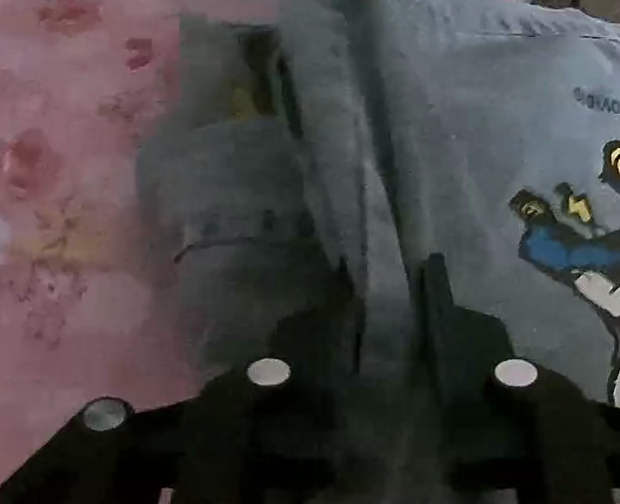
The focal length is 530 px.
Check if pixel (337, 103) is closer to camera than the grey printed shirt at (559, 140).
Yes
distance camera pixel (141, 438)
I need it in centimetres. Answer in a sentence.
Seen from the camera, pixel (141, 438) lies at a depth of 7.6 cm.
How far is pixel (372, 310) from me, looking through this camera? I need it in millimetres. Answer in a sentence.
In this image, the depth of pixel (372, 310) is roughly 110 mm.
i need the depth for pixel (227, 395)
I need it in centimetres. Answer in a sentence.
The distance from the camera to pixel (227, 395) is 7.9 cm.
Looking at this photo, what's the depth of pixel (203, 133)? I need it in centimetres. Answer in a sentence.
In this image, the depth of pixel (203, 133) is roughly 16.2 cm.
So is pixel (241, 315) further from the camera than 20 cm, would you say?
No
